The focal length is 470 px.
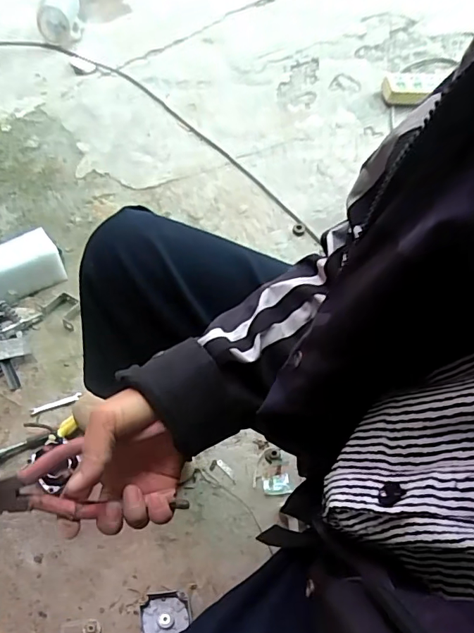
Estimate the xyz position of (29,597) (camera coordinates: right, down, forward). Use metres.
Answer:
(-0.337, 0.450, 0.633)

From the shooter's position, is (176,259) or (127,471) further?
(176,259)

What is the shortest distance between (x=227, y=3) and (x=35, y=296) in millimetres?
1158

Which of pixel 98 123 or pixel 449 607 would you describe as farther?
pixel 98 123

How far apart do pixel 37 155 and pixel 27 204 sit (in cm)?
15.4

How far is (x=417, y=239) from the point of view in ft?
0.676

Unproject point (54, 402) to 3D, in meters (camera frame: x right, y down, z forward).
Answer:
(-0.354, 0.167, 0.852)

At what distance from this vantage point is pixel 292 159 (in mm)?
1344

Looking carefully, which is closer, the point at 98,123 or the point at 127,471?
the point at 127,471

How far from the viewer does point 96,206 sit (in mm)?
1188

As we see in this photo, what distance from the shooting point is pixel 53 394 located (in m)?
0.865

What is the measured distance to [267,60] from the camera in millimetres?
1541

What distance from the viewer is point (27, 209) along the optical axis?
3.726 feet

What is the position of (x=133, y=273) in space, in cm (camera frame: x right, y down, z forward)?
(-10.6, -3.4, 47.9)

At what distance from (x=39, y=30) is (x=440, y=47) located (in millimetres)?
1113

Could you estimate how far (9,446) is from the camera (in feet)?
2.532

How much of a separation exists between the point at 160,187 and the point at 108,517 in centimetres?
101.3

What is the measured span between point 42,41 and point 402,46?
100.8 cm

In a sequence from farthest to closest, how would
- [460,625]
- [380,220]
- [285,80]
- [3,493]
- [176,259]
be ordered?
[285,80], [176,259], [3,493], [380,220], [460,625]

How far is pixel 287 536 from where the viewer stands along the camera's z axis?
457mm

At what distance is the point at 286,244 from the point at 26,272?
58.0 cm

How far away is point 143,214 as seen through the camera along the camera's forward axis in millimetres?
515

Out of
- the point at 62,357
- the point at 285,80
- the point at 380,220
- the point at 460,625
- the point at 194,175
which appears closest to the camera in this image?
the point at 460,625
